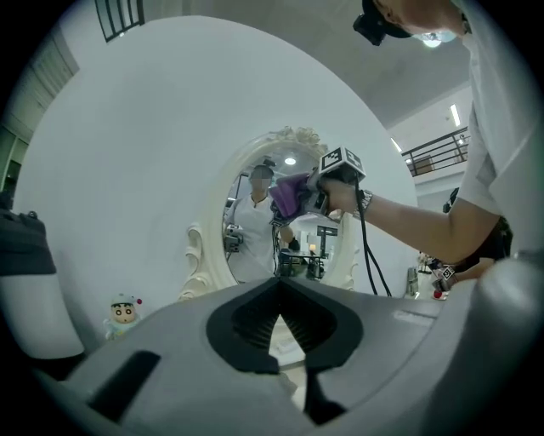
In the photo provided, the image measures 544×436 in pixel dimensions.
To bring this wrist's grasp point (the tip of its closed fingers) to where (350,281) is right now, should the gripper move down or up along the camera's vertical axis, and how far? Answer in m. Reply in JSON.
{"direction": "down", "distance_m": 0.218}

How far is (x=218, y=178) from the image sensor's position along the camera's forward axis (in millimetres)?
338

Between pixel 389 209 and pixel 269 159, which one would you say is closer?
pixel 389 209

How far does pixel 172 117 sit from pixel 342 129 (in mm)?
787

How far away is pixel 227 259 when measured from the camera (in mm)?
355

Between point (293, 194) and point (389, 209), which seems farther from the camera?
point (293, 194)

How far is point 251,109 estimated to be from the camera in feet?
1.294

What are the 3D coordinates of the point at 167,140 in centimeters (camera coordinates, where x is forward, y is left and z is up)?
(29.2, 33.0, 23.2)

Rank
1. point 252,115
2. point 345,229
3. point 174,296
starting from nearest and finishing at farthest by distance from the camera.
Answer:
point 174,296 → point 252,115 → point 345,229

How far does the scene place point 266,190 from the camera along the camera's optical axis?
1.413 feet

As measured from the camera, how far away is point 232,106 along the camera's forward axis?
372 millimetres

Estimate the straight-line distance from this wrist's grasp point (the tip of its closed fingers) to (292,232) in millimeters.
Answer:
360

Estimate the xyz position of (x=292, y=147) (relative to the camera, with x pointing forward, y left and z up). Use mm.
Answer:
(450, -66, 259)

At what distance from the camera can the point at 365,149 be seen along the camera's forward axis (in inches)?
25.48

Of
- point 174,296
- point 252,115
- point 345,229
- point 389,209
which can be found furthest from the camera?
point 345,229

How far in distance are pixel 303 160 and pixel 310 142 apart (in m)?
0.076

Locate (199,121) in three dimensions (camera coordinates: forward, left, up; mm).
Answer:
(329, 250, 313)

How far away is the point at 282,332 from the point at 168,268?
40.3 centimetres

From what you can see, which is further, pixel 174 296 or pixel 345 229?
pixel 345 229

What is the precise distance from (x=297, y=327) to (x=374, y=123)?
4.975ft

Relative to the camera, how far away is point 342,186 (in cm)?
25.7

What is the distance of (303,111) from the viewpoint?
48.8 cm

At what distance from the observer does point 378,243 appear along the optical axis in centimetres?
58.4

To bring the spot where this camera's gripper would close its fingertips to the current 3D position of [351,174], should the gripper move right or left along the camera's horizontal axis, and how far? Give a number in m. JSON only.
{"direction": "right", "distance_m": 0.153}

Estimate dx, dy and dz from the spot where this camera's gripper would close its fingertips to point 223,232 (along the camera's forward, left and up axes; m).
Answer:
(0.248, 0.158, 0.005)

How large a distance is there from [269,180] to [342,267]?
442 millimetres

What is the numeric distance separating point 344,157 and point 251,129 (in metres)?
0.321
